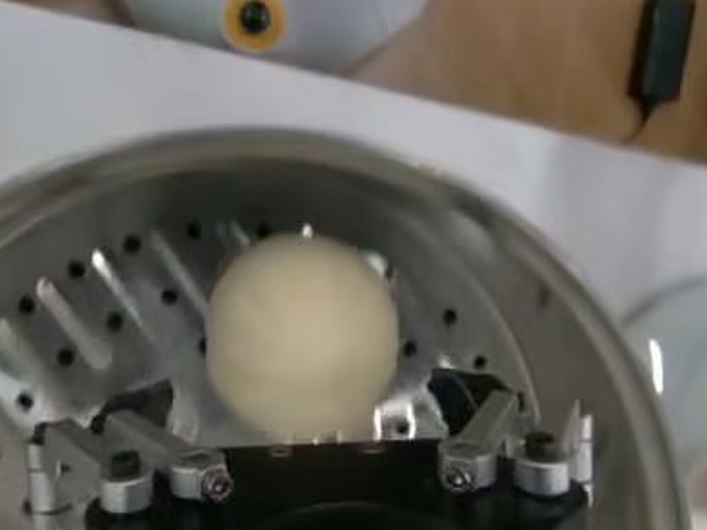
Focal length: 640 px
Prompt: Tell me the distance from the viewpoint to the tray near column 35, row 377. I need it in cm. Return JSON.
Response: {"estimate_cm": 23}

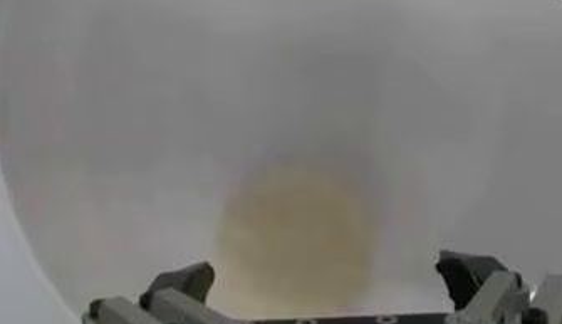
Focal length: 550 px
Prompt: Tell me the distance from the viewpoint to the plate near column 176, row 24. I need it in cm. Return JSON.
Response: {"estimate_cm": 28}

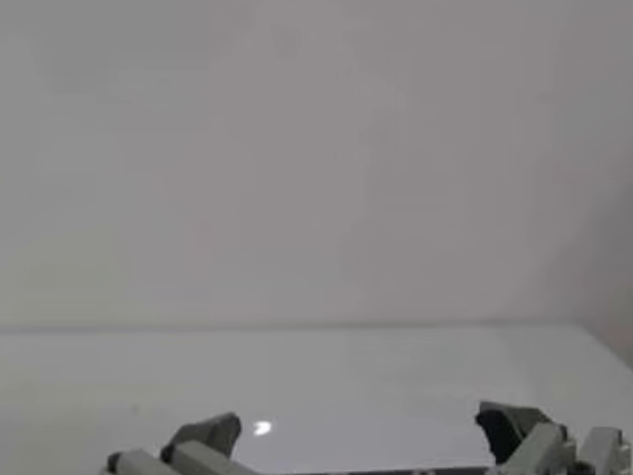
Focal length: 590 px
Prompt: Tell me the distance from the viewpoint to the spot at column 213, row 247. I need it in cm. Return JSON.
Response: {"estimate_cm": 58}

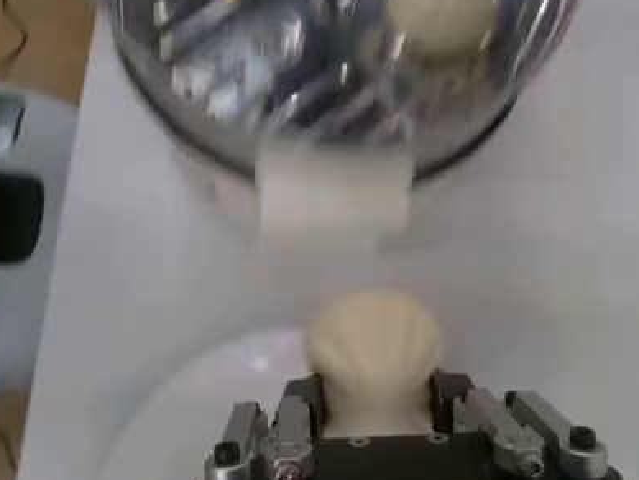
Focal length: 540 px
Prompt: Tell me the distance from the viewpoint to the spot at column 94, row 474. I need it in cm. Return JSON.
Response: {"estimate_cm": 42}

